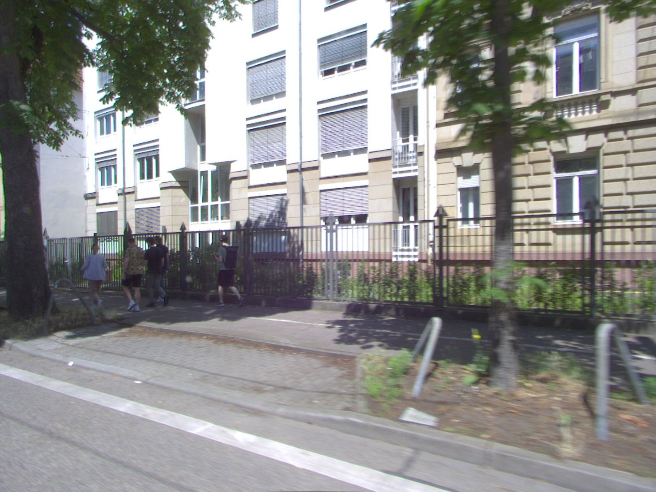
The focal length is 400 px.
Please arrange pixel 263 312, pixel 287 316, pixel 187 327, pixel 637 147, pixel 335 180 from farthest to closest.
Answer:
pixel 335 180 > pixel 637 147 > pixel 263 312 > pixel 287 316 > pixel 187 327

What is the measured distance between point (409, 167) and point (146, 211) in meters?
14.9

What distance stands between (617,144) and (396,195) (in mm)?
6676

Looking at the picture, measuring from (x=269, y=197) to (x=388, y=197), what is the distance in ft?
18.2

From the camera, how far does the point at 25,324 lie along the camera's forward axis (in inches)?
294

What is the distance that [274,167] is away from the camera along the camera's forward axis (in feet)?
58.4

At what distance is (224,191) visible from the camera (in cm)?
2153

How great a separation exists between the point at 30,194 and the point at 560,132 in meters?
9.34

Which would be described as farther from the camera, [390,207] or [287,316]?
[390,207]

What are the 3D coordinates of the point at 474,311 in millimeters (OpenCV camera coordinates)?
(2859, 1248, 8004)

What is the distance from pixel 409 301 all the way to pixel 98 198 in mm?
21709

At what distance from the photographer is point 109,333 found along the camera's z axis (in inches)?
299

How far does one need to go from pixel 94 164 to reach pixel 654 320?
88.2 ft

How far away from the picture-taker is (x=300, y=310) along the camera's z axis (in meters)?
9.44

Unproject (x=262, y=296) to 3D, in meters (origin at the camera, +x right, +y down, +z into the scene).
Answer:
(-1.84, 1.35, 11.13)

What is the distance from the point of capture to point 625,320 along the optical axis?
6.90 meters

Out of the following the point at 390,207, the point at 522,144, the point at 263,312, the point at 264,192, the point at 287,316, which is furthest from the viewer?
the point at 264,192

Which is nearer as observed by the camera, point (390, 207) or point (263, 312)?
point (263, 312)

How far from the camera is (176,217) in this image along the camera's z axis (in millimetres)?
20786

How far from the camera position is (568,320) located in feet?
23.2

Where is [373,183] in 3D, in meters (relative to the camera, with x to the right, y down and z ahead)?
(1.70, -2.28, 15.30)

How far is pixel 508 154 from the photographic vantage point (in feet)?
12.7

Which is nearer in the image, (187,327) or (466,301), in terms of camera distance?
(187,327)
